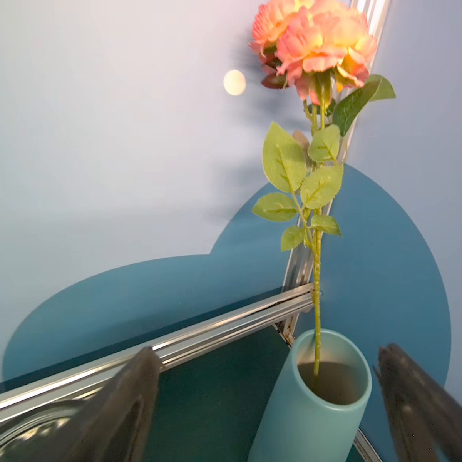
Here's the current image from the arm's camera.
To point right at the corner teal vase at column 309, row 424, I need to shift 1.5 inches right and 5.7 inches down.
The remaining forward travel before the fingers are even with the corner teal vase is 2.3 inches.
